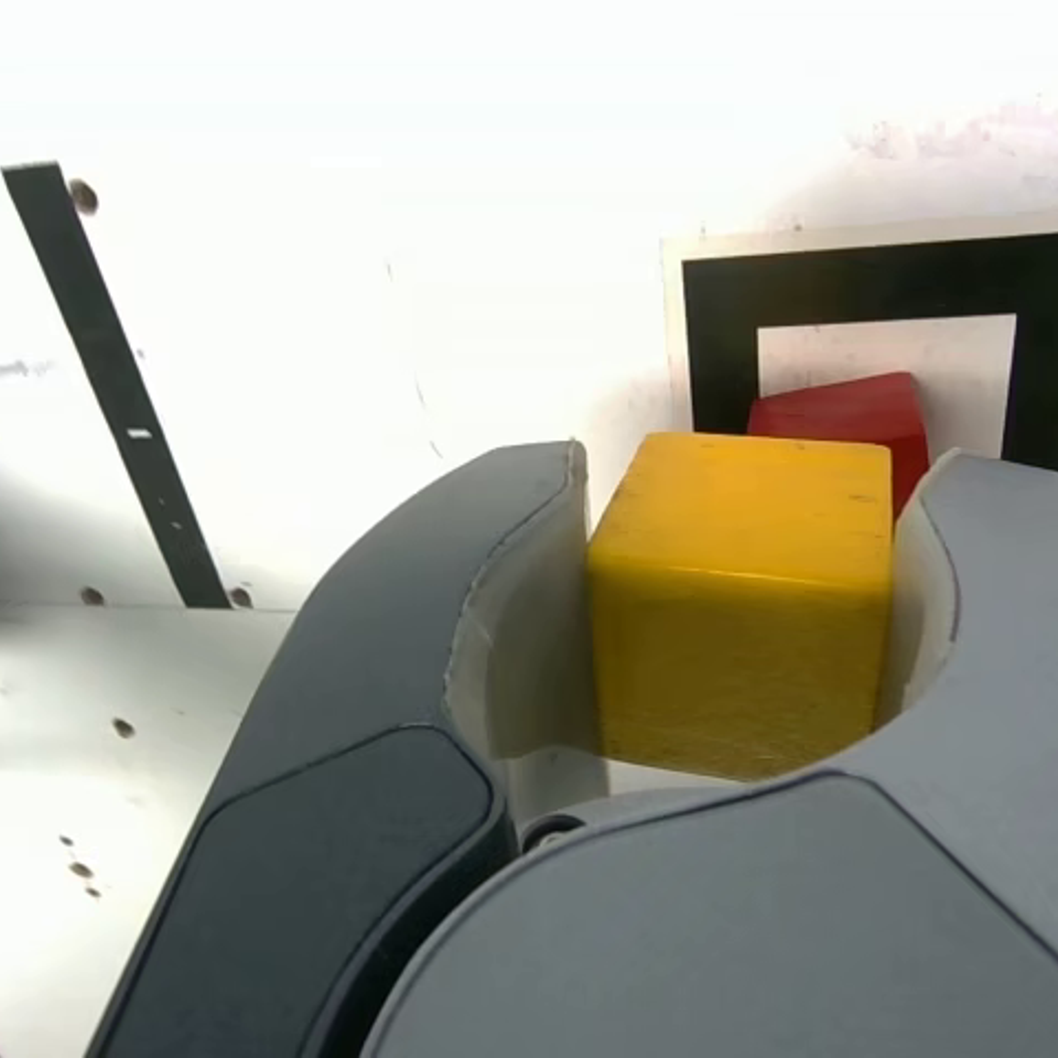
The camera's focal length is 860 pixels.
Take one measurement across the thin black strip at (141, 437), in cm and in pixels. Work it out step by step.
True span ≈ 14.8 cm
Opposite edges: (29, 166), (212, 606)
Apparent span = sqrt((212 - 29)^2 + (606 - 166)^2) = 477 px
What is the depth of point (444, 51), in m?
0.20
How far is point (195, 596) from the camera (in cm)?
30.8
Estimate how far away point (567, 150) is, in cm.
20.8
